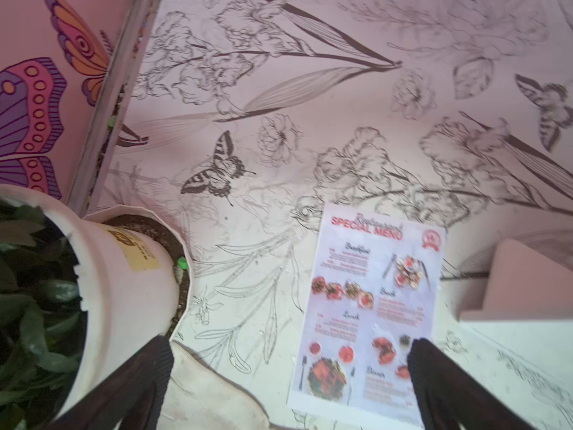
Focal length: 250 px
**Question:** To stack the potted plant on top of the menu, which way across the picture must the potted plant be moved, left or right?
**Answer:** right

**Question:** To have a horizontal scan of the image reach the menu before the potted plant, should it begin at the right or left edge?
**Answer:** right

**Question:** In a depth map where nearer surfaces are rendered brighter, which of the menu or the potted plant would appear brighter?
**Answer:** the potted plant

